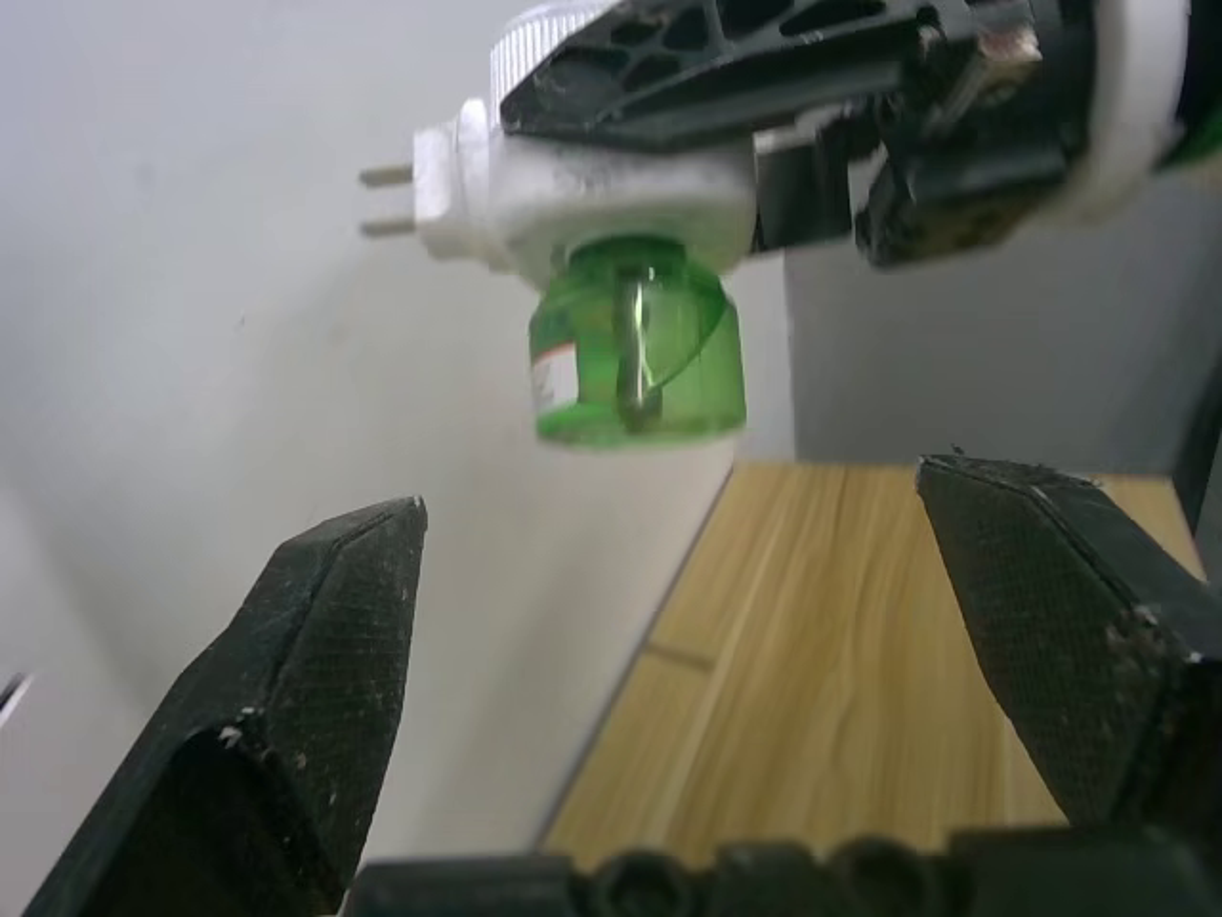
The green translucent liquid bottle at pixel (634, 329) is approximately 0.039 m in width.
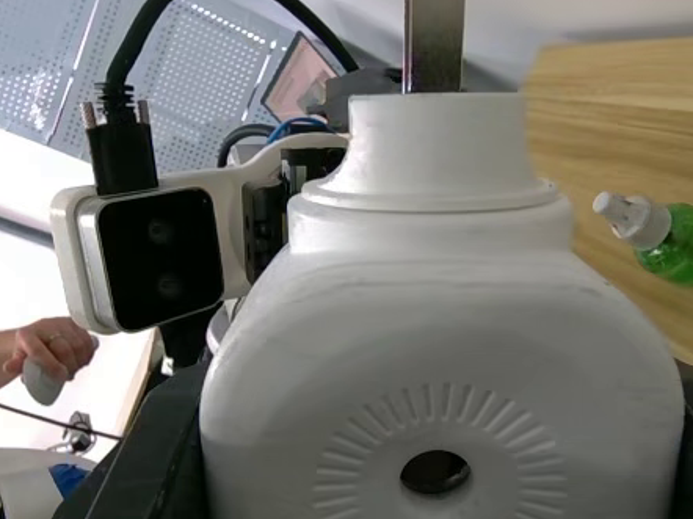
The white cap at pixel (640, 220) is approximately 0.024 m in width.
